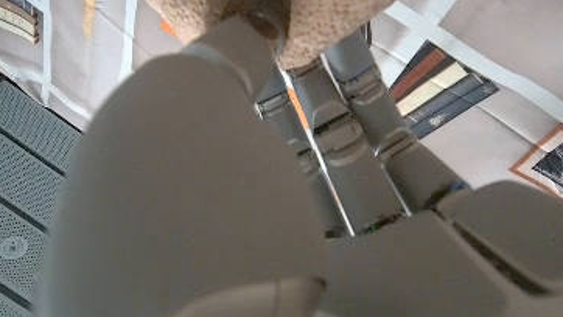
Range to the spot at (476,97), in cm? -> I'd estimate 41.1 cm.
How much further from the lens than the spot at (338,145) is the spot at (20,212), in cm? -> Something like 106.8 cm.
From where this photo was taken, how far away is the spot at (562,44), in cm? -> It's 35.9 cm away.
